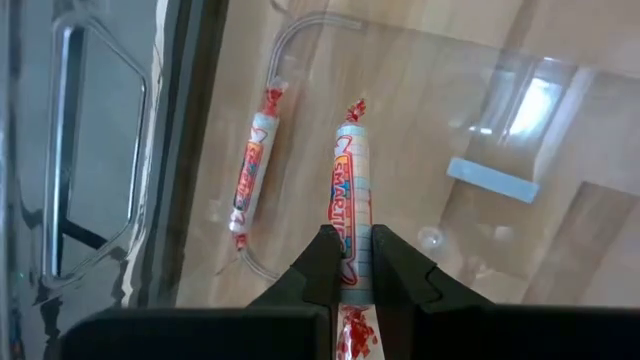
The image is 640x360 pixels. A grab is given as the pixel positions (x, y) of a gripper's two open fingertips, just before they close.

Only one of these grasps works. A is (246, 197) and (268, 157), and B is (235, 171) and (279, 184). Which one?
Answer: B

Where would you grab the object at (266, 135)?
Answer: [[229, 166], [286, 187]]

